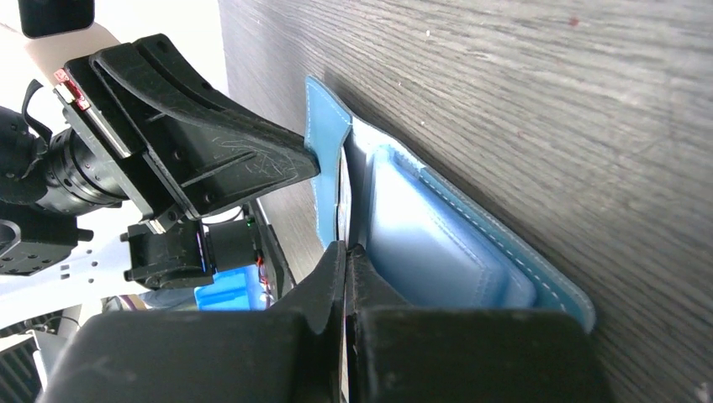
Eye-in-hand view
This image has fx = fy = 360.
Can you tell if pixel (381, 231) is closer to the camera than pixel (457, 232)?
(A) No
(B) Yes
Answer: A
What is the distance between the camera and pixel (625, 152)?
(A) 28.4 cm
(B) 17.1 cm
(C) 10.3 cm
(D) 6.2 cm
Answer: D
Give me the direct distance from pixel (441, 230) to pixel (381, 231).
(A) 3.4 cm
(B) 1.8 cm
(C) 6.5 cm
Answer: A
